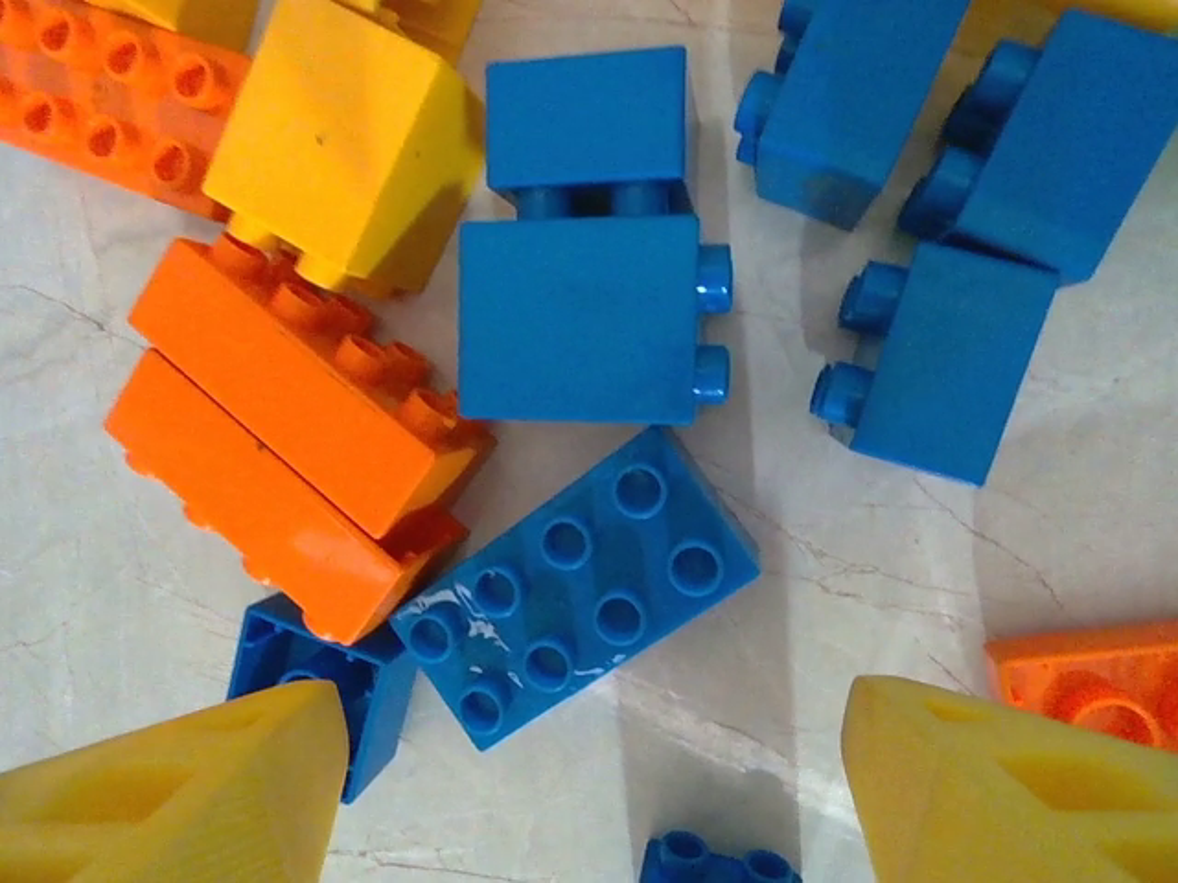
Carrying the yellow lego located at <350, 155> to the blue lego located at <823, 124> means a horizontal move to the right in the frame.
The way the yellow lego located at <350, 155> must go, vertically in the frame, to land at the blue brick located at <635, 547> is down.
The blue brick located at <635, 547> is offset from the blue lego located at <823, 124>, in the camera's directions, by 2.5 centimeters to the left, 6.4 centimeters down and 2.3 centimeters forward.
